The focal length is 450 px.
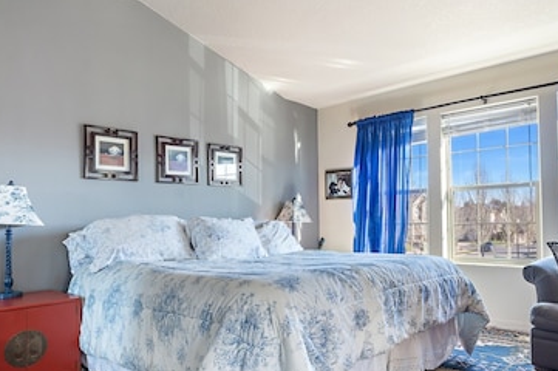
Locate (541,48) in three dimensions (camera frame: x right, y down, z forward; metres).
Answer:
(2.28, -1.18, 3.72)

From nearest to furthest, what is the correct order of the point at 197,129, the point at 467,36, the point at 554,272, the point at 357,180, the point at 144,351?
the point at 144,351 → the point at 554,272 → the point at 467,36 → the point at 197,129 → the point at 357,180

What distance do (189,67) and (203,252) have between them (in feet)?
5.85

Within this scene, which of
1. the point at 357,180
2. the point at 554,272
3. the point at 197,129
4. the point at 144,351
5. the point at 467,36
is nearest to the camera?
the point at 144,351

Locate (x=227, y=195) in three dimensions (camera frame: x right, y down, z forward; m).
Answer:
(-0.48, 0.11, 4.46)

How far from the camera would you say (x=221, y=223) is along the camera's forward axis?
144 inches

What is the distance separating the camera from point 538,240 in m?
3.76

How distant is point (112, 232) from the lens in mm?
3214

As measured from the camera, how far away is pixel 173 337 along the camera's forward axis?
86.5 inches

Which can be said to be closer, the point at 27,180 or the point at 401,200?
the point at 27,180

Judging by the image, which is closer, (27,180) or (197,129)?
(27,180)

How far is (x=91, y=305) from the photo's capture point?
289 cm

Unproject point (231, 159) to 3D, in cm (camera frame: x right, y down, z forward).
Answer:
(-45, -24, 449)

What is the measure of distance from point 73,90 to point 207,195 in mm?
1384

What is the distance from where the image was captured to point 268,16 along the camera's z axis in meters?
3.73

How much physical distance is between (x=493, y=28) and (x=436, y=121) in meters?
1.23

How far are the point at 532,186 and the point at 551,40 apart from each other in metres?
1.24

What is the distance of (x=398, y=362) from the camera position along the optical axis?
261 centimetres

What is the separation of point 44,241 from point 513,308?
390 centimetres

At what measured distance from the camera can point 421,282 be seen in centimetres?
271

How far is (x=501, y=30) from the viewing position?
346 centimetres

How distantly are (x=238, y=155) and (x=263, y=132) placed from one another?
1.67 ft

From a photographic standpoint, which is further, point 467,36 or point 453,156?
point 453,156
